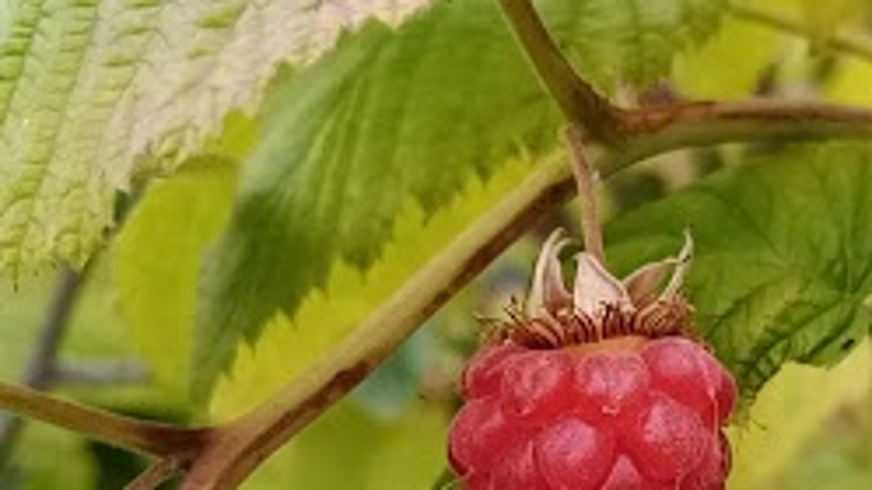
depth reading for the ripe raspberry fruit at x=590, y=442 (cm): 19
